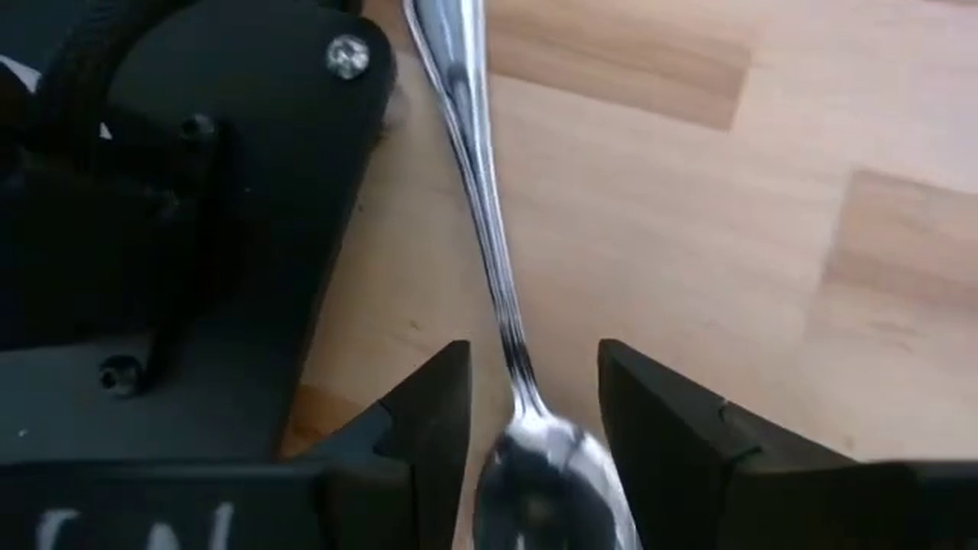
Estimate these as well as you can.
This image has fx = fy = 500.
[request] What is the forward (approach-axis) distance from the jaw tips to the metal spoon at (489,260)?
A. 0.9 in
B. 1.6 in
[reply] A.
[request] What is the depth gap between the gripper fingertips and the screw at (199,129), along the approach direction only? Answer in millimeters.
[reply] 18 mm.
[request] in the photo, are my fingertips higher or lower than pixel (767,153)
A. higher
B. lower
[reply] B.
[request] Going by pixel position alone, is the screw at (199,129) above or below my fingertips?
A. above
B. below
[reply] A.
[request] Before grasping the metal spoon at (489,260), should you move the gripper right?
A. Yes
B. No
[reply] B.
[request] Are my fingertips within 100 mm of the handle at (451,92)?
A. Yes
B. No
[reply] A.
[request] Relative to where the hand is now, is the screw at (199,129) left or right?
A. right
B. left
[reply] B.
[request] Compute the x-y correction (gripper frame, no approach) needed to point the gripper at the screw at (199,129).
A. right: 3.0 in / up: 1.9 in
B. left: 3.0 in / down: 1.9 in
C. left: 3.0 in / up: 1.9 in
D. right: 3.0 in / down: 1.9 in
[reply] C.
